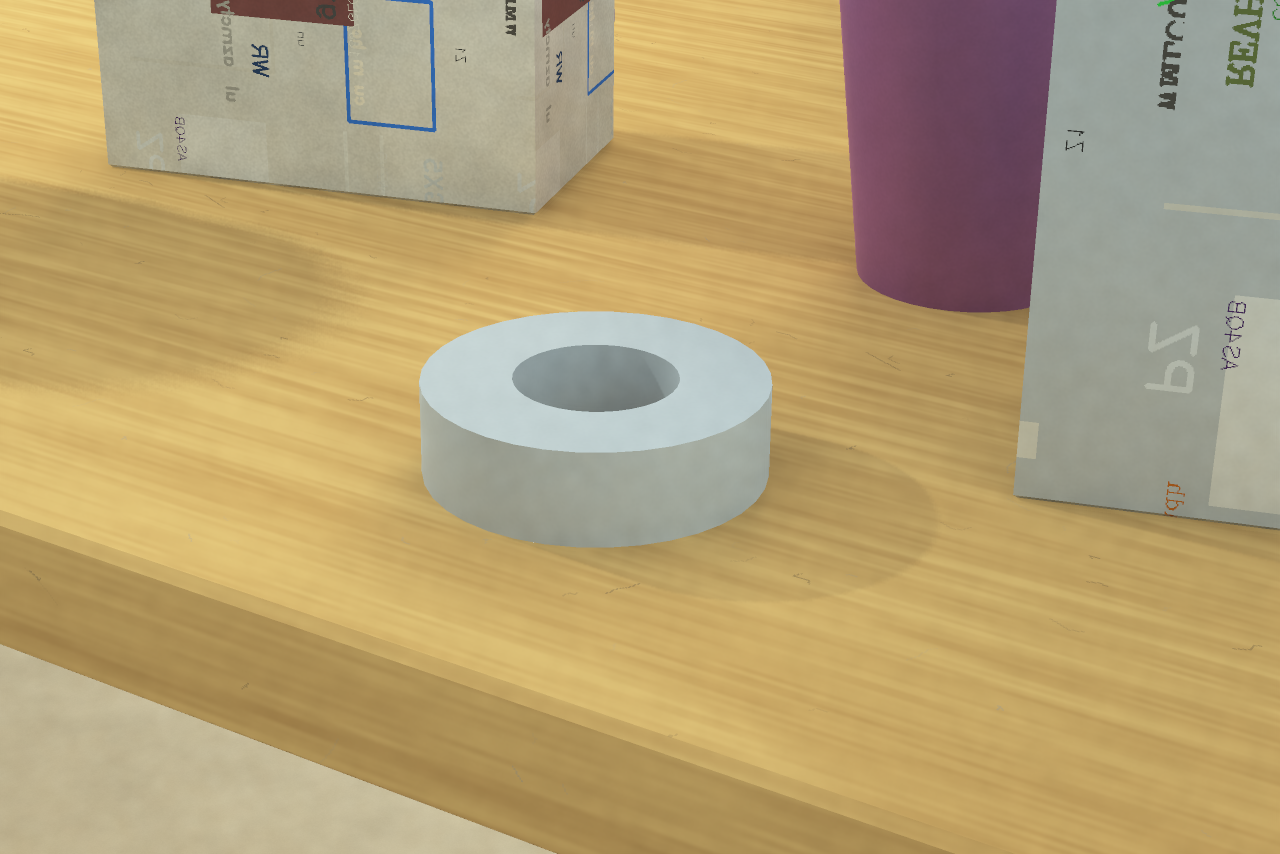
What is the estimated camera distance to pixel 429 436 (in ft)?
1.434

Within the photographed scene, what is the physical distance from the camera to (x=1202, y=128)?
15.99 inches

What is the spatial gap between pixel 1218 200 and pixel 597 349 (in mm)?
123

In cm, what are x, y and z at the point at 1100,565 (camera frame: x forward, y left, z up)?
(42.0, -8.3, -2.5)

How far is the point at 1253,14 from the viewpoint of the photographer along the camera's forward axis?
0.396m

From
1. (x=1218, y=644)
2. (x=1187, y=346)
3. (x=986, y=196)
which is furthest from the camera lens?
(x=986, y=196)

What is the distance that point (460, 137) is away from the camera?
1.909 feet

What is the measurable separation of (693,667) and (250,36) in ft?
0.874

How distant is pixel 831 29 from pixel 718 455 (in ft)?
1.154

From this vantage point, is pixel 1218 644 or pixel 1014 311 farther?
pixel 1014 311

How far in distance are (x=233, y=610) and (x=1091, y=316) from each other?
162 mm

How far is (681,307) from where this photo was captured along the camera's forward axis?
1.740 ft

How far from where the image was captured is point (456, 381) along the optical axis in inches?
17.47

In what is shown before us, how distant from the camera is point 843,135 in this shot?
648 millimetres

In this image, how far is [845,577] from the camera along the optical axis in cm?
41.5

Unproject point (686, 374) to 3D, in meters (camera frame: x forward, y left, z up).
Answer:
(0.448, -0.009, 0.010)

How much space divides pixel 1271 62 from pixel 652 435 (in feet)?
0.411

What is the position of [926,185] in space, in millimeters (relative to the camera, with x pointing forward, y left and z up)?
(517, -63, 53)

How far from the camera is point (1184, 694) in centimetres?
38.0

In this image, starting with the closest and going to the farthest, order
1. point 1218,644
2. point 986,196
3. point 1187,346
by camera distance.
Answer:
point 1218,644 < point 1187,346 < point 986,196

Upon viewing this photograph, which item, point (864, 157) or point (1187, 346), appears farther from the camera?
point (864, 157)

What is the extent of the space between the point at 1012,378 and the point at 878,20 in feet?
0.272

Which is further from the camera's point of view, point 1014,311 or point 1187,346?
point 1014,311
